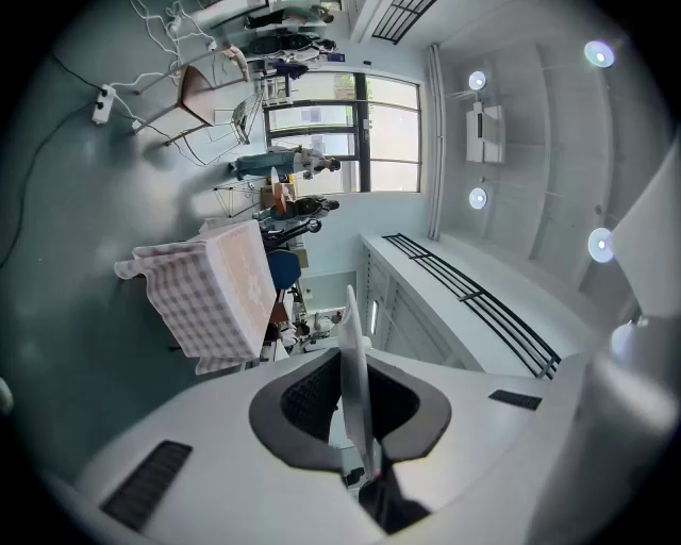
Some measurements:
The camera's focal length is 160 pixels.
### From this vantage point, how far off is pixel (232, 232)?
A. 0.64 m
B. 0.30 m
A.

### Which is closer to where the photo was taken from, pixel (442, 253) or pixel (341, 246)?
A. pixel (442, 253)
B. pixel (341, 246)
A.

### What's the range from the camera to pixel (488, 299)?
A. 3.09 m
B. 4.71 m
C. 2.03 m
C.

### Estimate how far from the lens pixel (328, 153) is.
A. 3.60 m
B. 1.88 m
A.

### How far would I have to move to get from pixel (232, 232) to pixel (324, 280) in a straight line?
A. 8.00 m
B. 4.37 m
C. 2.39 m
D. 14.62 m
B.

### For pixel (324, 280) and pixel (287, 284), which is farther from the camera?
A. pixel (324, 280)
B. pixel (287, 284)
A.

